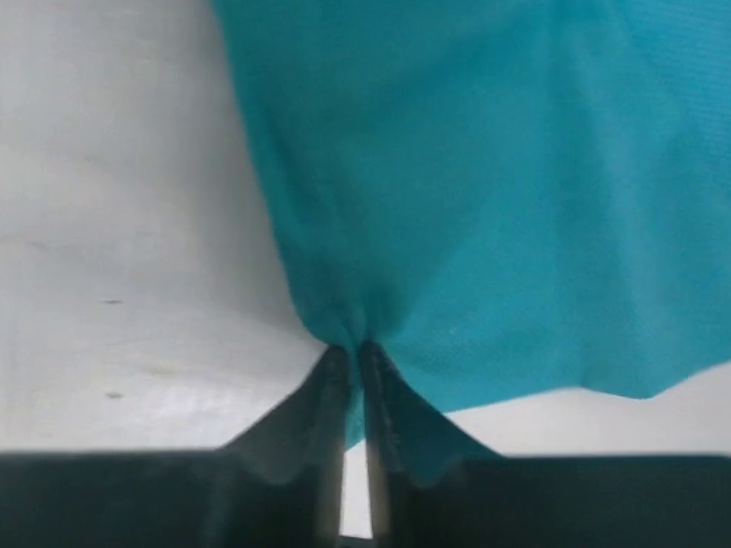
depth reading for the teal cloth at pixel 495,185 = 0.15 metres.
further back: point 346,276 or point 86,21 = Point 346,276.
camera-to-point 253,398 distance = 0.16 metres.
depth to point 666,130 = 0.16 metres.
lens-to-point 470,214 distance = 0.15 metres.
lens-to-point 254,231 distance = 0.14 metres.
